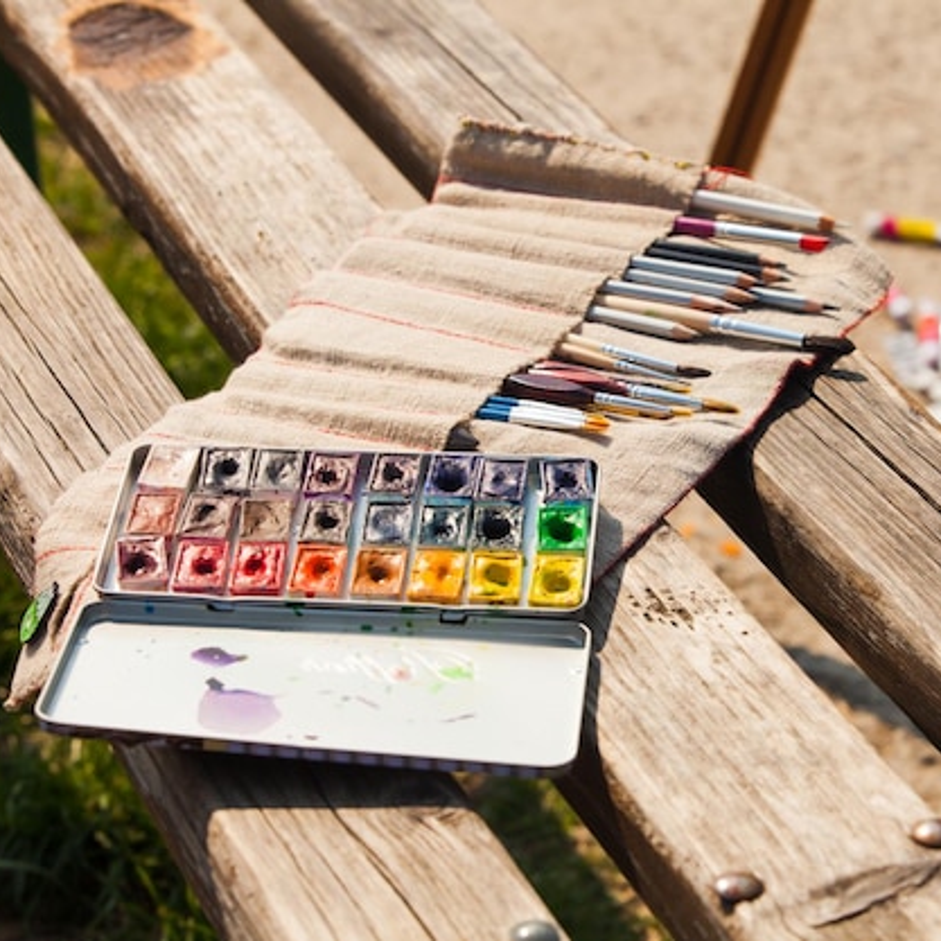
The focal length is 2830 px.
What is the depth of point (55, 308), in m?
1.370
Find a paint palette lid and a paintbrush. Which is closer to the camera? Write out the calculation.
Paint palette lid: pixel (326, 684), depth ≈ 109.7 cm
Paintbrush: pixel (734, 326), depth ≈ 131.1 cm
Comparison: 109.7 < 131.1
Closer to the camera: paint palette lid
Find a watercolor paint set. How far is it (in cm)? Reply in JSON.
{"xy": [339, 608], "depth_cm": 113.3}
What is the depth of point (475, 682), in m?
1.102
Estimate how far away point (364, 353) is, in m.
1.290
